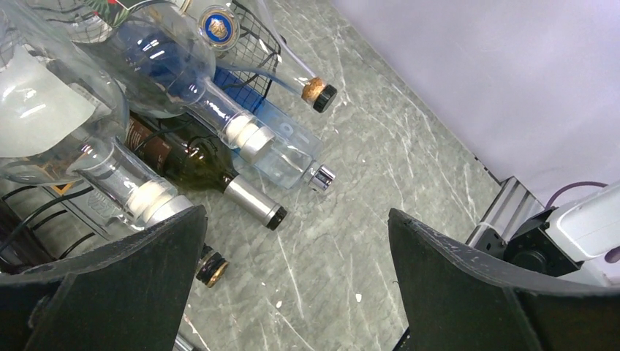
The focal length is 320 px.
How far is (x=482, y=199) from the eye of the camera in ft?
1.968

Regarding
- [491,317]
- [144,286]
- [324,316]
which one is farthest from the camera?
[324,316]

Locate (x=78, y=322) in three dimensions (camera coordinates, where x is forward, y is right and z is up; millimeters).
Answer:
(67, -49, -31)

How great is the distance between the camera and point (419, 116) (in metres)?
0.648

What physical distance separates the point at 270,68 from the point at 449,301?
10.88 inches

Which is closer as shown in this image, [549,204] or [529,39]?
[529,39]

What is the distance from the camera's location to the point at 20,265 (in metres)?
0.237

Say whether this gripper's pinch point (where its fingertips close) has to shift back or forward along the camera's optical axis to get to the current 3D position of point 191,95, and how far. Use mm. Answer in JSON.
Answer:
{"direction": "forward", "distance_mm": 105}

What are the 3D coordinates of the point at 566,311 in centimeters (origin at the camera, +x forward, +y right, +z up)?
(4.8, 4.0, -2.1)

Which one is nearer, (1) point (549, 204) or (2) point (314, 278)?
(2) point (314, 278)

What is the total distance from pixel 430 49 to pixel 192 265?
696mm

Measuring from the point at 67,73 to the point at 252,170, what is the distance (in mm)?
254

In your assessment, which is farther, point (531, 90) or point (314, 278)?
point (531, 90)

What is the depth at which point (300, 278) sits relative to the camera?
38.3cm

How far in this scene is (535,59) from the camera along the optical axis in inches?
22.04

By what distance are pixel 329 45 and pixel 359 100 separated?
0.470 feet

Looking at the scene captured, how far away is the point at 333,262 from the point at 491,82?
49.4cm

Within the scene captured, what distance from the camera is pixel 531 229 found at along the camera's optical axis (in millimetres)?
396

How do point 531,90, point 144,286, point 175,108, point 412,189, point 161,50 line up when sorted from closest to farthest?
point 144,286, point 161,50, point 175,108, point 412,189, point 531,90

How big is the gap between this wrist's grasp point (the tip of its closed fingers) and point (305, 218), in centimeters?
27.9

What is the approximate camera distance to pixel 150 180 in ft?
0.653

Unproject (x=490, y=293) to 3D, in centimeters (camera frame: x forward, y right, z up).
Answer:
(6.7, 3.9, -2.5)

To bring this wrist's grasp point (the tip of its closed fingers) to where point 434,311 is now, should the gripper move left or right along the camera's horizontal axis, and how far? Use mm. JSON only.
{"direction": "right", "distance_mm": 44}

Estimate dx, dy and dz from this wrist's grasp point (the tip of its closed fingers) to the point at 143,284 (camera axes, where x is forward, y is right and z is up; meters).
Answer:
(-0.056, -0.043, -0.014)

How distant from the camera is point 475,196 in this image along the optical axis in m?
0.596

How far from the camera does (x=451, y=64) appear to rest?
2.158ft

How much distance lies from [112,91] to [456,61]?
0.645 metres
